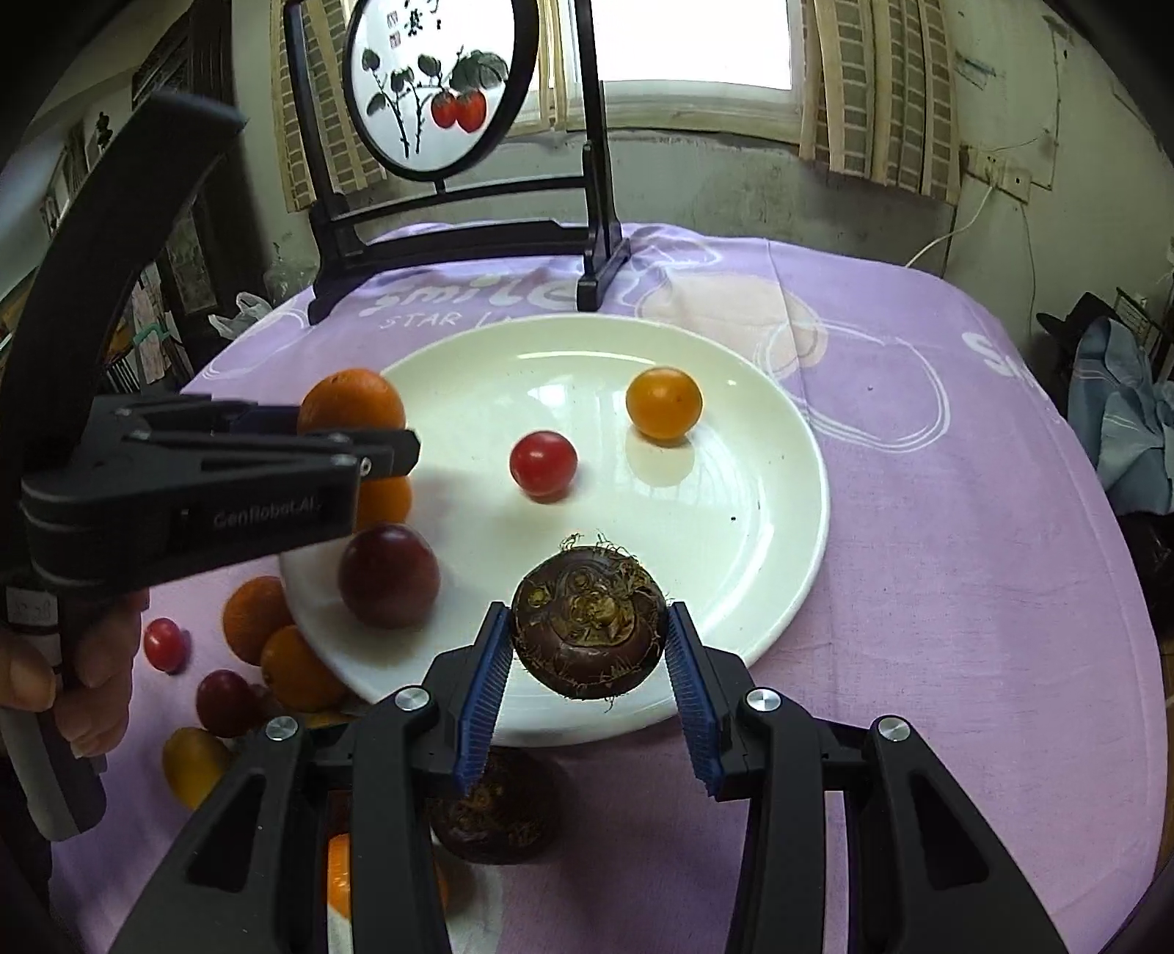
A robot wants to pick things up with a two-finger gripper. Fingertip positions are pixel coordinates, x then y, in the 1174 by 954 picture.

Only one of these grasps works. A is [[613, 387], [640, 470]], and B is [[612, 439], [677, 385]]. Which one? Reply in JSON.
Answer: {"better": "B", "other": "slips"}

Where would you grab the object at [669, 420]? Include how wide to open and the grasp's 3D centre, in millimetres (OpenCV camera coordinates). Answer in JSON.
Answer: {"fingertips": [[607, 413], [721, 417]], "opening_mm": 61, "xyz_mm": [39, -45, 234]}

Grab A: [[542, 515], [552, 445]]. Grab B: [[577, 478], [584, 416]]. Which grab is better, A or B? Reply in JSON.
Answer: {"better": "A", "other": "finger_hits_object"}

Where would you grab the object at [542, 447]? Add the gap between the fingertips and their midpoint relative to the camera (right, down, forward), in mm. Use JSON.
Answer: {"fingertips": [[493, 496], [597, 456]], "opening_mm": 54, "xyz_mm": [-21, -12, 215]}

